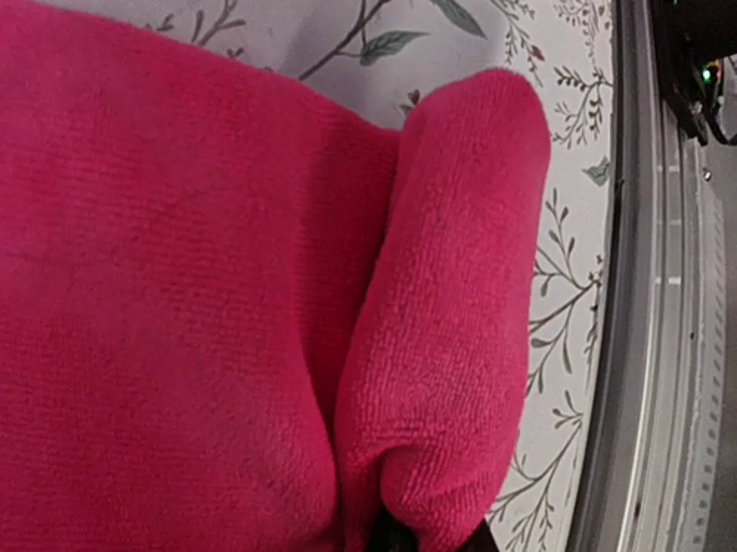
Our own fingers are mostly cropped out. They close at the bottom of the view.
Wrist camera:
<question>Should the TCP slide left or right to align with the pink towel near 244,300?</question>
<answer>Left, that's it.</answer>
<question>Ignoring left-right and up-down, how far ahead of the fingers along the gripper's axis is the pink towel near 244,300?</question>
<answer>I'd say 5 mm.</answer>
